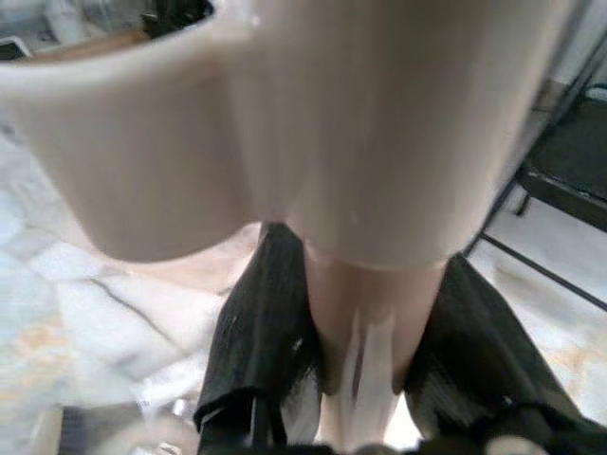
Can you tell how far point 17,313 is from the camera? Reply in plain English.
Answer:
Point 17,313 is at a depth of 34.8 in.
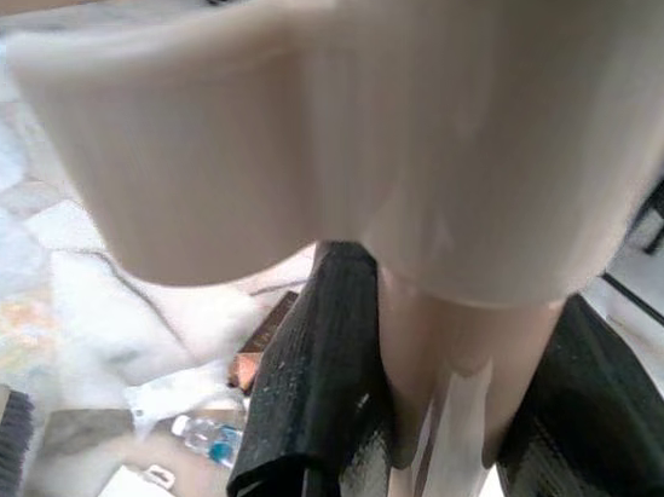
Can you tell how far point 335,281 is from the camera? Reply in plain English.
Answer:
Point 335,281 is at a depth of 2.7 in.
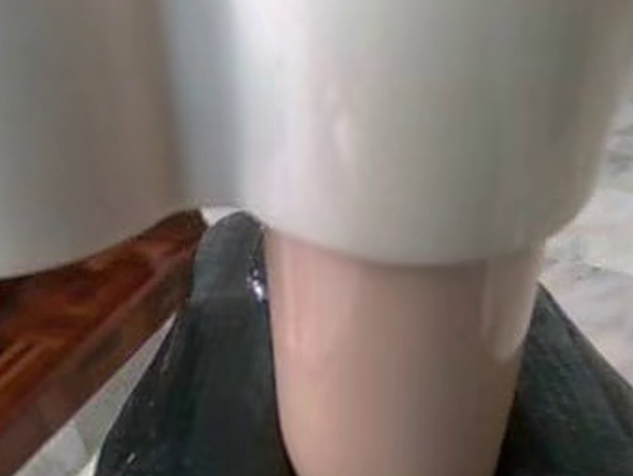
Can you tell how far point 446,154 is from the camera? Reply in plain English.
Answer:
Point 446,154 is at a depth of 2.5 in.
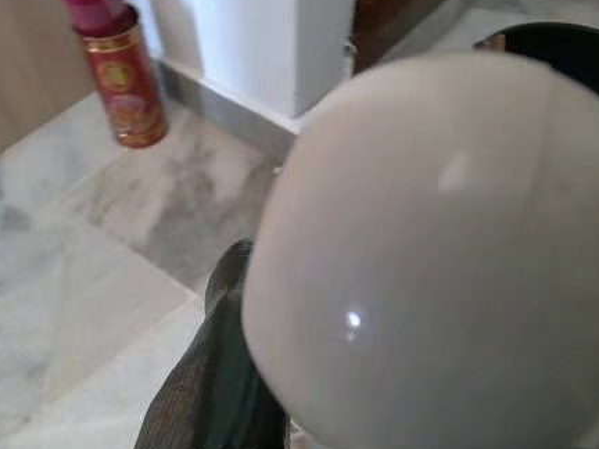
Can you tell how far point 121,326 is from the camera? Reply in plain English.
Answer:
Point 121,326 is at a depth of 33.5 in.
